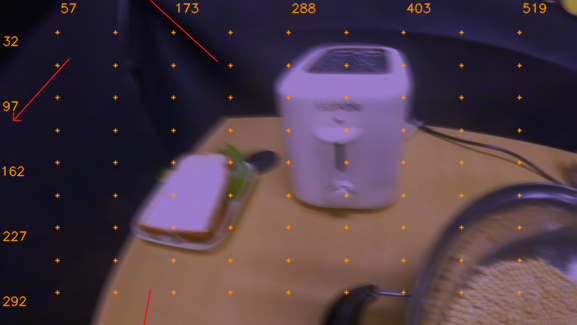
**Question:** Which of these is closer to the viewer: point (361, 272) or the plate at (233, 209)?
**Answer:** Point (361, 272)

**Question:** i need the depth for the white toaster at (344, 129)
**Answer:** 0.223 metres

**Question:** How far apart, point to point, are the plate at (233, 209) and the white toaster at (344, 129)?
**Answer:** 0.160 metres

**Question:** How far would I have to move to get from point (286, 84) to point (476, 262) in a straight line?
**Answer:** 0.231 metres

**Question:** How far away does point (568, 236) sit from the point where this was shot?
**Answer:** 0.134 metres

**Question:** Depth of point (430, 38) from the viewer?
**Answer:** 0.417 metres

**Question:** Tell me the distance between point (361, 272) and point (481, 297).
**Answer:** 0.109 metres

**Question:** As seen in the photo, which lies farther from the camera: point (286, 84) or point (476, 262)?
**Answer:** Point (286, 84)

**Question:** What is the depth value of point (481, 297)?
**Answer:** 0.144 metres

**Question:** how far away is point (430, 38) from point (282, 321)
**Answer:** 0.539 metres

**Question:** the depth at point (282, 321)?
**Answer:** 0.192 metres

